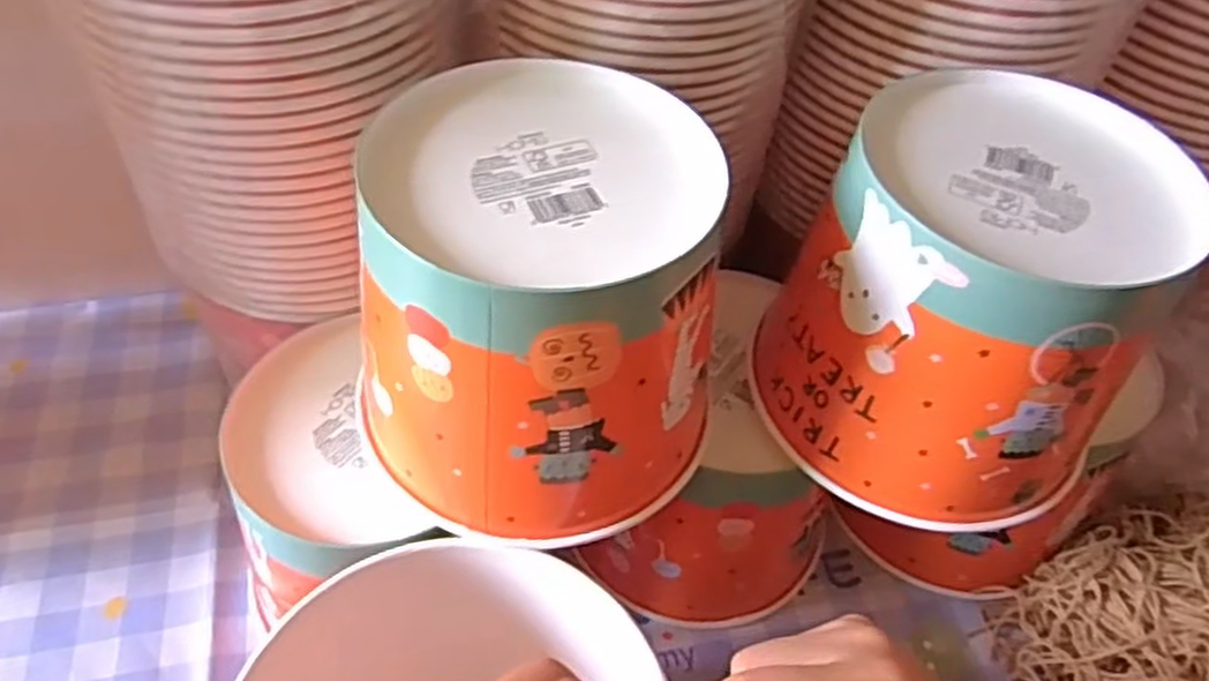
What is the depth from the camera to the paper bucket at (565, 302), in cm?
34.5
